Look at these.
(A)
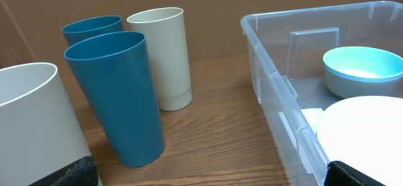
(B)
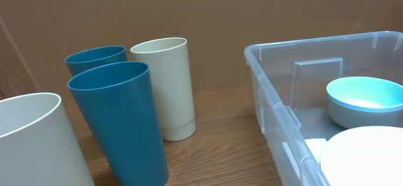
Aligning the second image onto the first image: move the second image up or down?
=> up
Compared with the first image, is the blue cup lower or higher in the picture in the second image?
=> lower
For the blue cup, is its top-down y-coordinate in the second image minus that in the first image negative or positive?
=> positive
